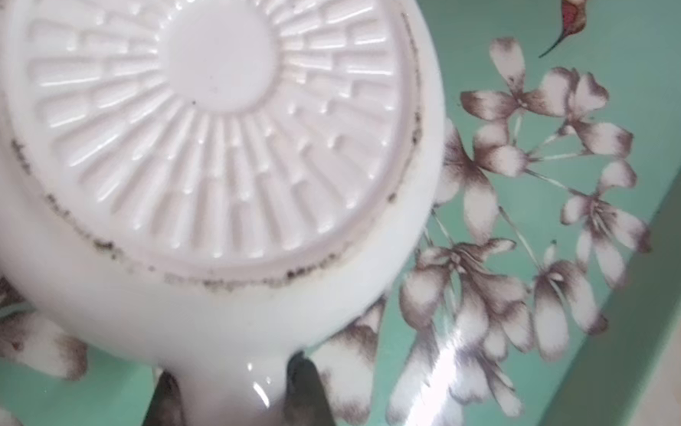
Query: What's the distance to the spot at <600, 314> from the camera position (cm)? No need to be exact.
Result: 24 centimeters.
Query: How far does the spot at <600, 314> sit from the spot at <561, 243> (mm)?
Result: 28 millimeters.
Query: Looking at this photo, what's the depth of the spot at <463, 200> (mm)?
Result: 217 millimeters.
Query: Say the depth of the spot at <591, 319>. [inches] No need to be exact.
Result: 9 inches.
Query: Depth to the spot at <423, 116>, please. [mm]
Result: 99 millimeters.
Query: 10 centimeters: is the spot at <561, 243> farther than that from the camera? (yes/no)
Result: Yes.
